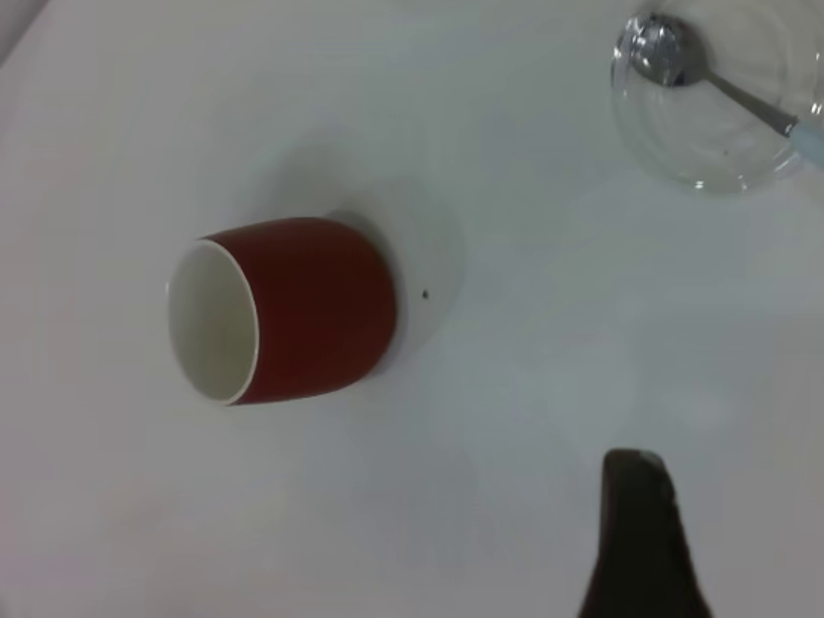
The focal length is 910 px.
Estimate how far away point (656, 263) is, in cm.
37.7
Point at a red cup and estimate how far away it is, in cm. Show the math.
Position in the image: (282, 309)
Edge pixels: (169, 328), (394, 292)
Size in pixels = √((394 - 169)² + (328 - 292)²) = 228 px
True size ≈ 11.3 cm
Distance from the camera = focal length · true size / size in pixels = 910 · 11.3 / 228 = 45.1 cm
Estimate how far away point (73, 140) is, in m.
0.694
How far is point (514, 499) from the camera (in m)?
0.442
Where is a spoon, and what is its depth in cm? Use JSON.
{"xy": [668, 53], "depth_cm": 35.9}
